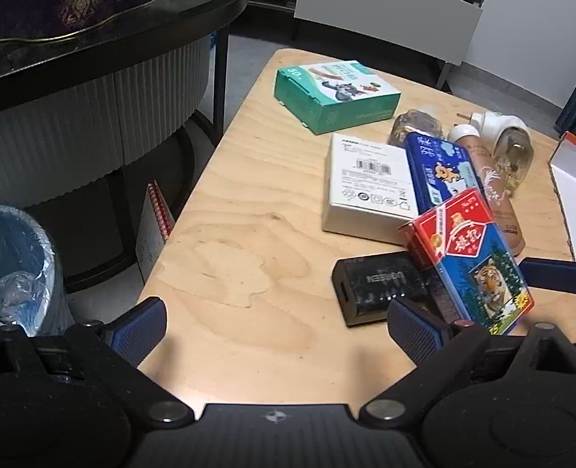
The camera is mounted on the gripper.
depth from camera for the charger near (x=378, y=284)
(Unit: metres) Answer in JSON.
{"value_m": 0.187}

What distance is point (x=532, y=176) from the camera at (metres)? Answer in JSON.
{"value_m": 0.332}

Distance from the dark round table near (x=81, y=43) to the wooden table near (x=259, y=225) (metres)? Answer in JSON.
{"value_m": 0.213}

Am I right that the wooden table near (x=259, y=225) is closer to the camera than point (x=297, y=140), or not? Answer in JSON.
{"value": true}

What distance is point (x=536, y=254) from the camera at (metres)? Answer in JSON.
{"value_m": 0.255}

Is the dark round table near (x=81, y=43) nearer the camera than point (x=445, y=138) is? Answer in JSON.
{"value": true}

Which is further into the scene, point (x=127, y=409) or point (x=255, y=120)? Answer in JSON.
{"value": "point (x=255, y=120)"}

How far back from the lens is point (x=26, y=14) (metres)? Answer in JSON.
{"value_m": 0.212}

